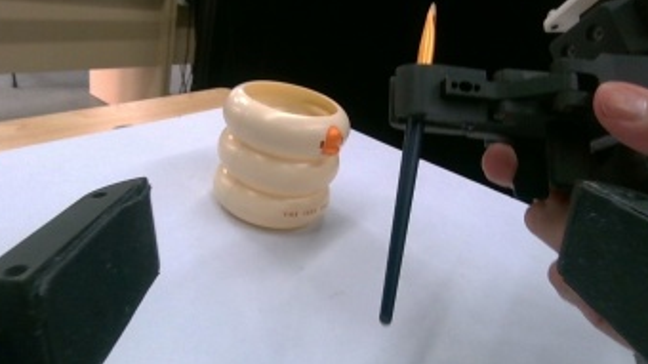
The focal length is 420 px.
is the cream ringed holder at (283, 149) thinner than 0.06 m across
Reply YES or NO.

NO.

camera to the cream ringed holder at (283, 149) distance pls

0.302 m from the camera.

